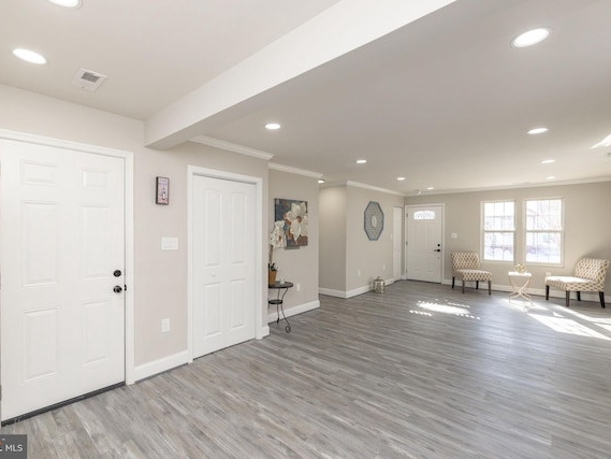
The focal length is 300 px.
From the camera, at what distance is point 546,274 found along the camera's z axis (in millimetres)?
6706

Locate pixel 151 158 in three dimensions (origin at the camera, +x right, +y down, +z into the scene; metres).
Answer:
(-1.50, -0.69, 2.87)

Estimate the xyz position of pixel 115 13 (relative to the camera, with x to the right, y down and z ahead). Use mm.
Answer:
(-919, -1041, 1419)

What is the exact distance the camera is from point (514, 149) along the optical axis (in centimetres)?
386

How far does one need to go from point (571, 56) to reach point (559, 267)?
640 centimetres

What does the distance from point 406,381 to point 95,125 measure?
365 centimetres

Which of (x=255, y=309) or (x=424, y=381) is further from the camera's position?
(x=255, y=309)

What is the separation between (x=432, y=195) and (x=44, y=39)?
323 inches

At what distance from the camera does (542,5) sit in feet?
4.59

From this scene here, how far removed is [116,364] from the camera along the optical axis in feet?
8.78

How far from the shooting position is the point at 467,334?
4182 mm

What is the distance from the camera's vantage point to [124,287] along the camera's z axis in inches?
107

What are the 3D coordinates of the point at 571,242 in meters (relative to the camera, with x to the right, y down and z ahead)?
(5.55, 0.27, 6.45)

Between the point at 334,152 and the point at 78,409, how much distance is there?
11.9 feet

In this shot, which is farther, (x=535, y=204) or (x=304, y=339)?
(x=535, y=204)

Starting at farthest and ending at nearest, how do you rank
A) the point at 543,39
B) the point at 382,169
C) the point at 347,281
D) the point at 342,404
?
the point at 347,281
the point at 382,169
the point at 342,404
the point at 543,39

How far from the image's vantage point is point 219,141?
11.0ft

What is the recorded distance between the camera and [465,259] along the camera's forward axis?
7461 mm

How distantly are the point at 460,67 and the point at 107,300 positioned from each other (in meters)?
3.26

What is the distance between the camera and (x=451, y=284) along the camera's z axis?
7.88m

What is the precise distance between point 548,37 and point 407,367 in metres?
2.92

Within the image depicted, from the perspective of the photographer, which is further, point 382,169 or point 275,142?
point 382,169

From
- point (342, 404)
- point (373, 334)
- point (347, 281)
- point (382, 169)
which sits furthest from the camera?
point (347, 281)
